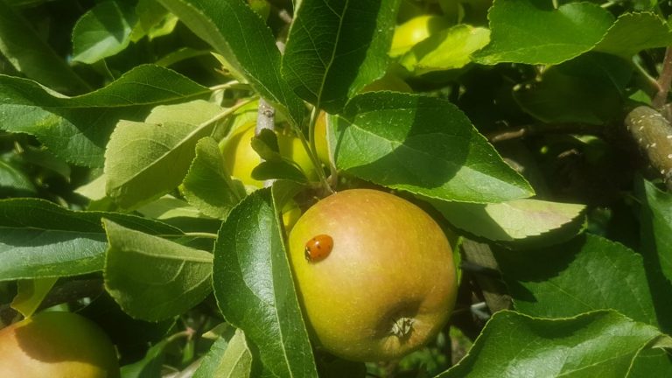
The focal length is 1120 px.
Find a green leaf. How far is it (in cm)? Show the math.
Position in the image: (422, 150)
Edge pixels: (332, 118), (532, 190)
Apparent size = sqrt((532 - 332)^2 + (190 - 118)^2) = 213 px
Actual size: about 7.1 cm
Depth = focal length * actual size / apparent size = 1120 * 7.1 / 213 = 37.3 cm
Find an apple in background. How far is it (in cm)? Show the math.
Position in the image: (252, 159)
Edge pixels: (222, 153), (310, 157)
Apparent size = sqrt((310 - 222)^2 + (157 - 153)^2) = 88 px
Actual size: about 3.4 cm
Depth = focal length * actual size / apparent size = 1120 * 3.4 / 88 = 43.3 cm
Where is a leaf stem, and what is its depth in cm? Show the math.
Position in the image: (645, 74)
Edge pixels: (633, 57), (655, 91)
Apparent size = sqrt((655 - 633)^2 + (91 - 57)^2) = 40 px
Actual size: about 1.6 cm
Depth = focal length * actual size / apparent size = 1120 * 1.6 / 40 = 44.8 cm
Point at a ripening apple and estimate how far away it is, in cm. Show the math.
Position in the image: (371, 275)
Edge pixels: (327, 198), (415, 348)
Apparent size = sqrt((415 - 327)^2 + (348 - 198)^2) = 174 px
Actual size: about 5.7 cm
Depth = focal length * actual size / apparent size = 1120 * 5.7 / 174 = 36.7 cm
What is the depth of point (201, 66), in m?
0.55
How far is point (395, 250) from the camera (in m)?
0.36
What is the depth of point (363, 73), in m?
0.36
